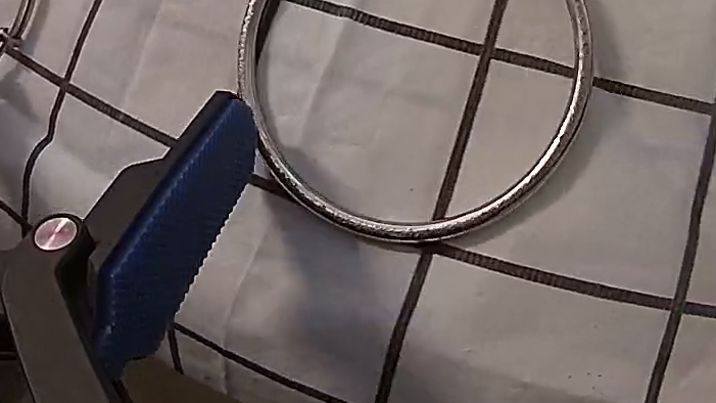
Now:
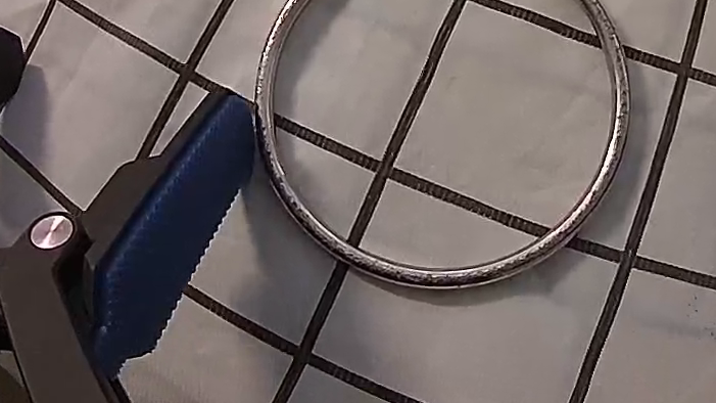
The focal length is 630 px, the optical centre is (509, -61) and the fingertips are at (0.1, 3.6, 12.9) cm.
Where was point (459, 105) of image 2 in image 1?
out of view
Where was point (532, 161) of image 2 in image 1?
[625, 25]
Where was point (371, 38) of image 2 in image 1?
out of view
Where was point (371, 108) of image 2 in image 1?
out of view
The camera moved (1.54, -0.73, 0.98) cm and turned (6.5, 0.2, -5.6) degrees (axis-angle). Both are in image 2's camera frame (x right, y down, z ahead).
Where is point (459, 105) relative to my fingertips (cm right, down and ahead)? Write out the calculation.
Match in image 1: out of view, so can't triangulate
Depth ≈ 11.5 cm
Right of the camera = (x − centre x) × depth / focal length = (459 − 509) × 11.5 / 630 = -0.9 cm
Down from the camera = (y − centre y) × depth / focal length = (105 − (-61)) × 11.5 / 630 = 3.0 cm
From the fingertips = (right, down, depth) − fingertips = (-0.9, 3.0, 11.5) − (0.1, 3.6, 12.9) = (-1.0, -0.6, -1.4) cm
If I closed now, would that point be between the fingertips? yes
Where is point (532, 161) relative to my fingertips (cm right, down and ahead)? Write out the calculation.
Match in image 1: (625, 25)
Lens distortion: small
With the camera's turn undone = (625, 25) rotated by (-6.5, -0.2, 5.6) degrees = (613, 110)
Parallax in x = 613 − 532 = 81 px
Pixels from centre = 613 − 509 = 104 px
Depth = (focal length × move right − pixels from centre × move ahead) / parallax = (630 × 1.54 − 104 × 0.98) / 81 = (970.2 − 101.92) / 81 = 868.28 / 81 = 10.7 cm
Right of the camera = (x − centre x) × depth / focal length = (532 − 509) × 10.7 / 630 = 0.4 cm
Down from the camera = (y − centre y) × depth / focal length = (161 − (-61)) × 10.7 / 630 = 3.8 cm
From the fingertips = (right, down, depth) − fingertips = (0.4, 3.8, 10.7) − (0.1, 3.6, 12.9) = (0.3, 0.2, -2.2) cm
If I closed now, would that point be between the fingertips? yes
